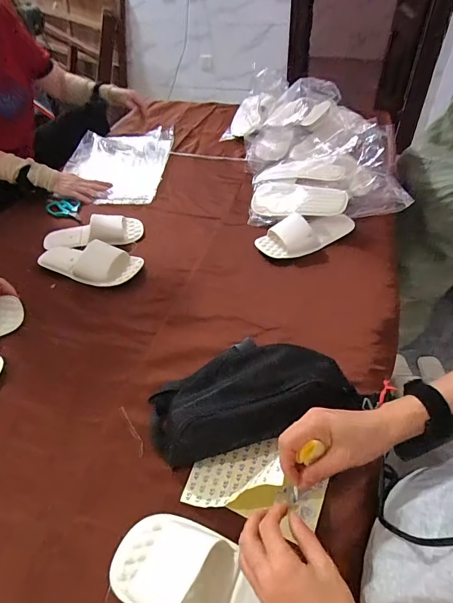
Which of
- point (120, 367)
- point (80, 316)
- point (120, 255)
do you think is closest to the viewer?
point (120, 367)

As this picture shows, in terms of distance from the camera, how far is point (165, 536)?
436mm

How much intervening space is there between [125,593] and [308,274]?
598mm

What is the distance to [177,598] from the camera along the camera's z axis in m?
0.372

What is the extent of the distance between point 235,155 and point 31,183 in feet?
1.925

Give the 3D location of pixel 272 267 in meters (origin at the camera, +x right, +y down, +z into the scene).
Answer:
(0.101, -0.075, 0.785)

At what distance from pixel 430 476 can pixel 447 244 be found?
1055 mm

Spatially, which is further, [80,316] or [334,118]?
[334,118]

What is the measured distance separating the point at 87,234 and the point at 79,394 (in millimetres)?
427

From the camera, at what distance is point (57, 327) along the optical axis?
2.233 ft

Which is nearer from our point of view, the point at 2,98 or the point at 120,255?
the point at 120,255

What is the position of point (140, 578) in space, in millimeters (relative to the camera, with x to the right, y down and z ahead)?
(-97, 311, 405)

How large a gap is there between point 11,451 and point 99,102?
3.564 feet

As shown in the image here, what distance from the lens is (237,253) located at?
80.7 cm

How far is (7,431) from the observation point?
21.60 inches

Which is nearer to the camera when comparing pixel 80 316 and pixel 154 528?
pixel 154 528

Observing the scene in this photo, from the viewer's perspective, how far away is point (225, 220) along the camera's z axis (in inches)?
34.79

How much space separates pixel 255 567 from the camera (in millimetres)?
338

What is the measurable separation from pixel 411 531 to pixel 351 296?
0.456 metres

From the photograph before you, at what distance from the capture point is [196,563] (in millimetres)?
396

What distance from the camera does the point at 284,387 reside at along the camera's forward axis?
1.673 ft

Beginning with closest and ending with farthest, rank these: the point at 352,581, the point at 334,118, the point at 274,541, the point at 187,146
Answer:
the point at 274,541 < the point at 352,581 < the point at 334,118 < the point at 187,146

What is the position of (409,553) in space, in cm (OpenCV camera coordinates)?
(16.4, 22.6, 32.4)
